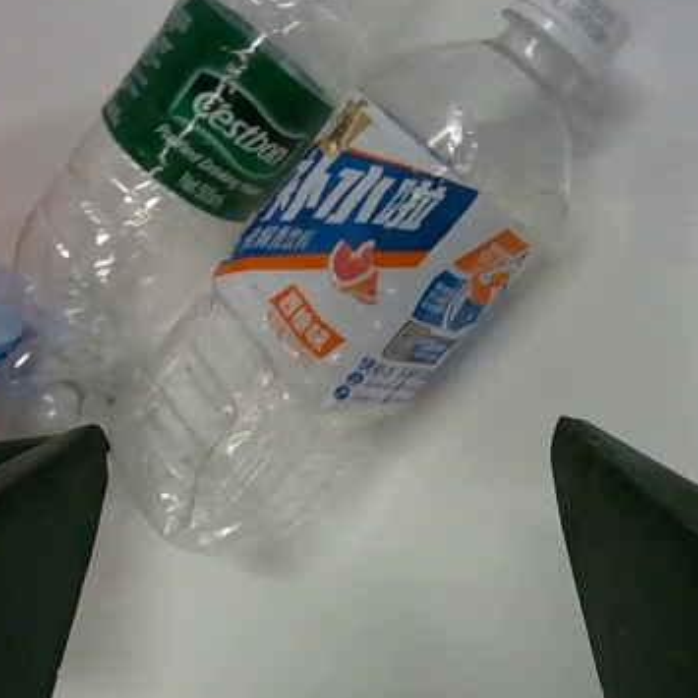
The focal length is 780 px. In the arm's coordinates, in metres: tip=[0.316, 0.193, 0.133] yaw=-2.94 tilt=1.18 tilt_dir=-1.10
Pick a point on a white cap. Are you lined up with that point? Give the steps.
White cap: pixel (577, 18)
Going straight down, the gripper lands at: (530, 469)
Offset right in the image ≈ 0.039 m
Offset up in the image ≈ 0.109 m
Image right, in the arm's axes = (cos(yaw), sin(yaw)) = (cos(-2.94), sin(-2.94)) = (-0.980, -0.200)
Image up, in the arm's axes = (-sin(yaw), cos(yaw)) = (0.200, -0.980)
Move = offset right × image right + offset up × image up = 0.039 × (-0.980, -0.200) + 0.109 × (0.200, -0.980) = (-0.016, -0.115) m
New position = tip + move = (0.316, 0.193) + (-0.016, -0.115) = (0.300, 0.078) m
Distance to move = √((-0.016)² + (-0.115)²) = 0.116 m
Lined up (within 0.02 m)? 0.116 ≥ 0.02, so no
